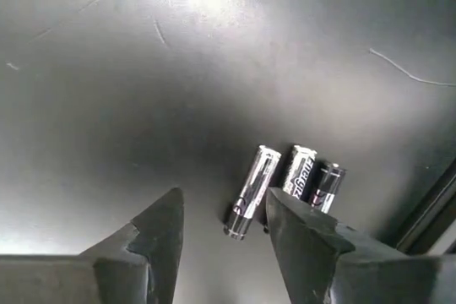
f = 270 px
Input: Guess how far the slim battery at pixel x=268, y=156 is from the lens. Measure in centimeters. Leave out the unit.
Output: 12.9
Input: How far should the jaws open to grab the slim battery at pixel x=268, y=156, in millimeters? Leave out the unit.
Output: 10
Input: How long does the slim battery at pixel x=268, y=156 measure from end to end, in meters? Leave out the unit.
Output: 0.048
